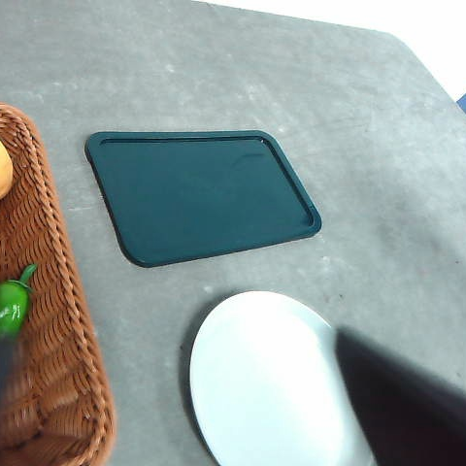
The gap between the jaw tips and the wicker basket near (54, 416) is about 21.3 centimeters.
Looking down the gripper's axis, the fingertips are behind the tray near (190, 196) by 36.4 centimeters.
The left/right displacement of the tray near (190, 196) relative to the tool tip is 1.6 centimeters right.
